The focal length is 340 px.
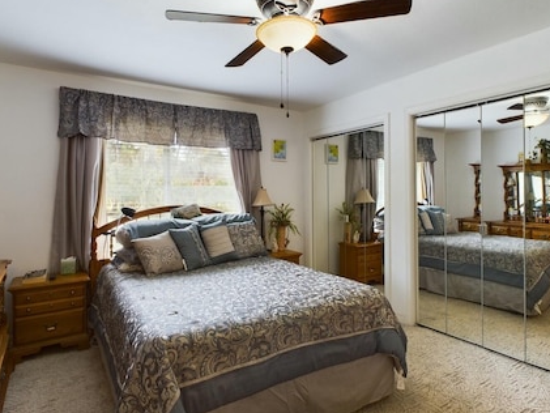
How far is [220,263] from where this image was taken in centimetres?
313

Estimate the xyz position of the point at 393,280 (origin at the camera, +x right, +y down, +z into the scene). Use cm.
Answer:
(122, 75, 359)

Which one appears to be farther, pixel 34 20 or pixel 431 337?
pixel 431 337

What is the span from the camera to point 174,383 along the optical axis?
4.96 ft

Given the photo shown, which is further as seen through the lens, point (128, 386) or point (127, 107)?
point (127, 107)

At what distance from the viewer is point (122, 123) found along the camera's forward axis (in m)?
3.38

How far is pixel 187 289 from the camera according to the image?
2.38 meters

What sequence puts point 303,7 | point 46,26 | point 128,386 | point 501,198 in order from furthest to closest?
point 501,198
point 46,26
point 303,7
point 128,386

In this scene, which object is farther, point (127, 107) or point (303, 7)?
point (127, 107)

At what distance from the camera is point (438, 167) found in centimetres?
334

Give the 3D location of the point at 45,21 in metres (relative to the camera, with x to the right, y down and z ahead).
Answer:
(-1.55, -1.25, 2.19)

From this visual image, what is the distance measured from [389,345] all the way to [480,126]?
2.04m

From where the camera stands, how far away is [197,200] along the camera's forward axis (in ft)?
12.8

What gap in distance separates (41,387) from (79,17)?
99.7 inches

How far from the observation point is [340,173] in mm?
4406

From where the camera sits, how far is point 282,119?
4565 mm

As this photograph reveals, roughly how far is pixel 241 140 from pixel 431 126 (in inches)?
82.0

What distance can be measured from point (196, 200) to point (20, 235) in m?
1.67

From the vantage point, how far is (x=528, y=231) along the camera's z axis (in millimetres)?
2760

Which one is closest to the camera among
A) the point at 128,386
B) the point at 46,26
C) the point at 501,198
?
the point at 128,386

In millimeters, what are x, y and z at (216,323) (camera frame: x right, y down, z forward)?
(-305, 596, 1770)

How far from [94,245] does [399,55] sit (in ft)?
10.6

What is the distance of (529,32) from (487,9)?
0.59m
